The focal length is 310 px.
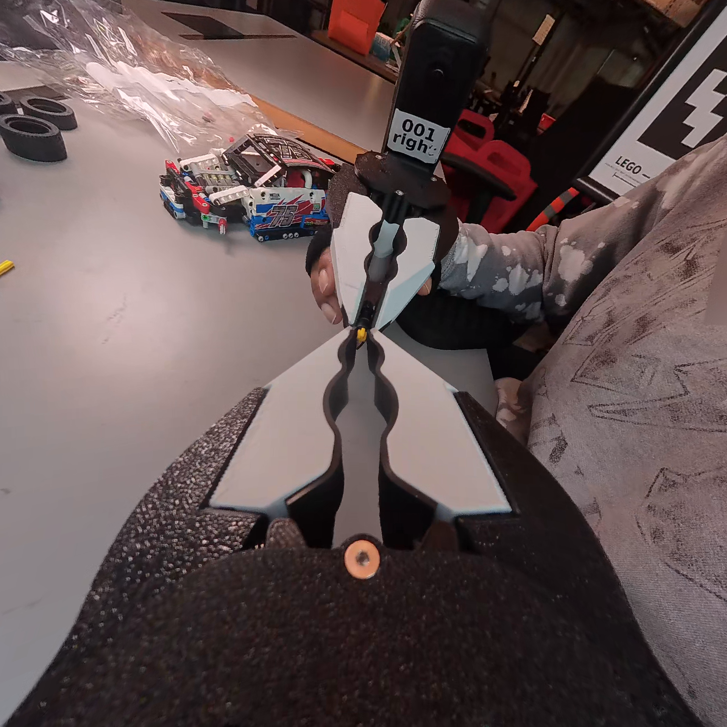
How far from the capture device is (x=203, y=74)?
1.681 ft

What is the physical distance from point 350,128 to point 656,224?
2.011 ft

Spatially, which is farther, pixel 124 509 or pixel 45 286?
pixel 45 286

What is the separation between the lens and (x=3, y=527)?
0.140m

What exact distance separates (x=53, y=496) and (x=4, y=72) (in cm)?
54.3

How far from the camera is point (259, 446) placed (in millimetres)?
77

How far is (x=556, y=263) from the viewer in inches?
14.25

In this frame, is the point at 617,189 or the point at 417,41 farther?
the point at 617,189

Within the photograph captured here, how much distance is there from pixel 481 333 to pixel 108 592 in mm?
364

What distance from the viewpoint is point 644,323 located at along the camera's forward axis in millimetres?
209

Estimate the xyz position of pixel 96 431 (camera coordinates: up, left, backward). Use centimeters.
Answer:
(-3.9, 15.4, -17.6)

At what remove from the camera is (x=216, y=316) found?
0.258 meters

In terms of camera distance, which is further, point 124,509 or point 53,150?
point 53,150

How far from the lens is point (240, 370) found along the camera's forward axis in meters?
0.235

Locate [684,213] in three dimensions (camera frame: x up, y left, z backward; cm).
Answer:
(11.6, -24.8, -23.6)

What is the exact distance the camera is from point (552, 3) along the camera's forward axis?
4.201 meters

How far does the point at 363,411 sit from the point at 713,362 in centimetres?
21.2

